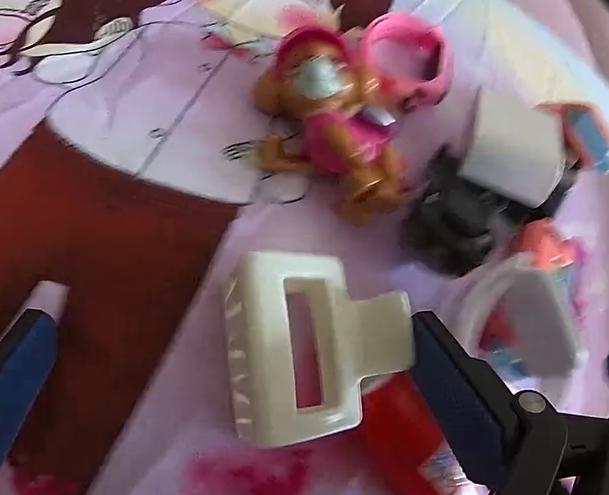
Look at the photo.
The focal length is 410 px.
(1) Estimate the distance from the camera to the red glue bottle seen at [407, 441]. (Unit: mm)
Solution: 114
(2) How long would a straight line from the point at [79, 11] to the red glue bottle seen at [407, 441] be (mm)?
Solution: 212
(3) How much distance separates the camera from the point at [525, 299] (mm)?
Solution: 120
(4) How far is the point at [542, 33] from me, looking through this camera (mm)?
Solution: 315
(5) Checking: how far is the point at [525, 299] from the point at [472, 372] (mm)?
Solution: 48
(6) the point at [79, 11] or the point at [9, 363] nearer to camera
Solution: point at [9, 363]
